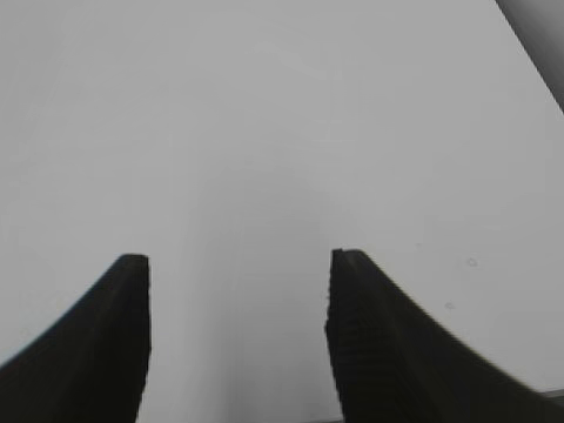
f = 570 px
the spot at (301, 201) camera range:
41.2 centimetres.
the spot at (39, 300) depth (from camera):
36.1 centimetres.
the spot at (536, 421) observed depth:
6.8 centimetres.
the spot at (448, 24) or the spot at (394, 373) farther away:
The spot at (448, 24).
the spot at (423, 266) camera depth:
38.9 centimetres.
